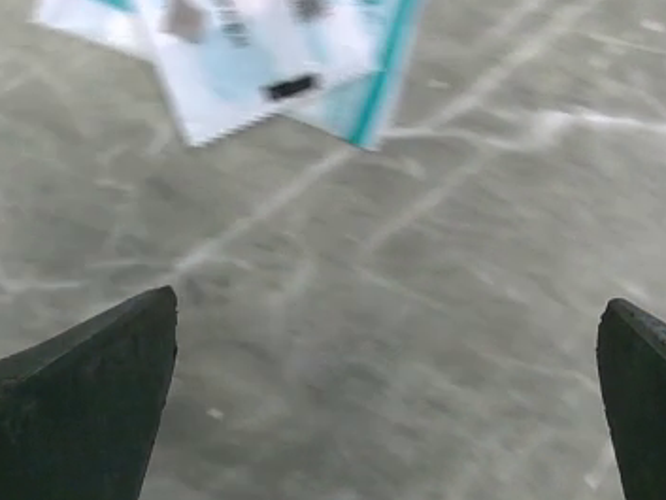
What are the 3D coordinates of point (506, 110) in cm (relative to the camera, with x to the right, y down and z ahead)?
(6.0, -4.8, 25.0)

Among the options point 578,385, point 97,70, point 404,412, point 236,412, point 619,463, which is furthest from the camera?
point 578,385

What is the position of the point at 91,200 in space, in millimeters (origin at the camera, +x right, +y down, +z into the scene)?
(-66, -14, 211)

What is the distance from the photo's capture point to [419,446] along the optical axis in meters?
0.260

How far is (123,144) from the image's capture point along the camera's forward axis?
0.211m

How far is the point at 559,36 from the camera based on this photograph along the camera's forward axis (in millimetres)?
253

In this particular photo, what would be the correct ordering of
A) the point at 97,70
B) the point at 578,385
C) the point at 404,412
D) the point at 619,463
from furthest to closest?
the point at 578,385, the point at 404,412, the point at 97,70, the point at 619,463

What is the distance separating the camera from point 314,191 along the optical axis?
23.2 centimetres

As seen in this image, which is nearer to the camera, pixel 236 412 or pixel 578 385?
pixel 236 412

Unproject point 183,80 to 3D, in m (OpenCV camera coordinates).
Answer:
(-0.040, -0.047, 0.206)

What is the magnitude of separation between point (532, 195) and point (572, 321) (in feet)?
0.175

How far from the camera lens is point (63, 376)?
10.8 cm

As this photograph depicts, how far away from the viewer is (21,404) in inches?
3.85

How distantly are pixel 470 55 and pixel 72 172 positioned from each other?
0.129 m

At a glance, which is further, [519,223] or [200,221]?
[519,223]

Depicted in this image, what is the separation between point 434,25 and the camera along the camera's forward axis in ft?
0.776

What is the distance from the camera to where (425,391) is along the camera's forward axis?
257 mm

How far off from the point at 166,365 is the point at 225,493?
0.336 feet

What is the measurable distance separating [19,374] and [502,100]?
18.9 cm

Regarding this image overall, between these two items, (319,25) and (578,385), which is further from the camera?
(578,385)

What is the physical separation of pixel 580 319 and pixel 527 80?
0.094 metres

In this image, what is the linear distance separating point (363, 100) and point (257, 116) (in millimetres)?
37

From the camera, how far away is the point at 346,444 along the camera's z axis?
25.0 cm
